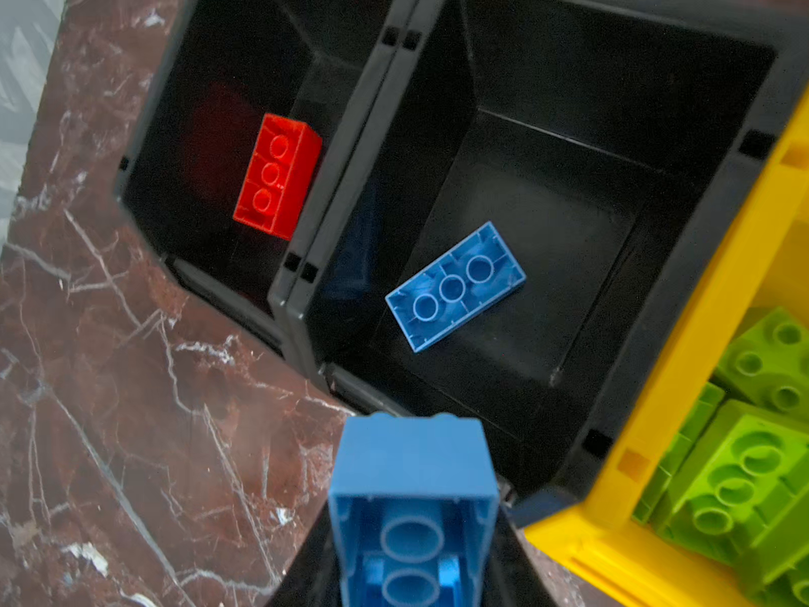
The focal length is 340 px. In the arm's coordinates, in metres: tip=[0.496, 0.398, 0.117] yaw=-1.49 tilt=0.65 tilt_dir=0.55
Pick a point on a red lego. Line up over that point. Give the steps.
Red lego: pixel (275, 175)
Where the gripper would land: (409, 499)
Offset right in the image ≈ -0.113 m
Offset up in the image ≈ 0.137 m
Image right, in the arm's axes = (cos(yaw), sin(yaw)) = (cos(-1.49), sin(-1.49)) = (0.081, -0.997)
Image up, in the arm's axes = (-sin(yaw), cos(yaw)) = (0.997, 0.081)
Move = offset right × image right + offset up × image up = -0.113 × (0.081, -0.997) + 0.137 × (0.997, 0.081) = (0.127, 0.124) m
New position = tip + move = (0.496, 0.398) + (0.127, 0.124) = (0.623, 0.522) m
Distance to move = √(0.127² + 0.124²) = 0.177 m
Lined up before the move (within 0.02 m)? 0.177 ≥ 0.02, so no
